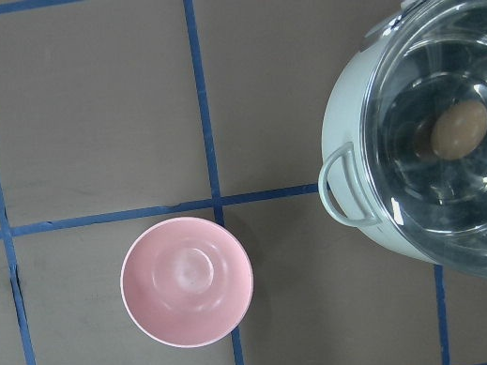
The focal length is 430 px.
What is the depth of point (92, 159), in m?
0.48
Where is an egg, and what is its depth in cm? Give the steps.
Position in the image: (460, 129)
Edges: (443, 113), (476, 147)
Apparent size = √((476 − 443)² + (147 − 113)²) = 47 px
Actual size ≈ 4.5 cm
Depth = focal length × actual size ÷ apparent size = 430 × 4.5 ÷ 47 = 41.2 cm
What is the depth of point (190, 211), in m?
0.48
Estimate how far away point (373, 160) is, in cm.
36.0
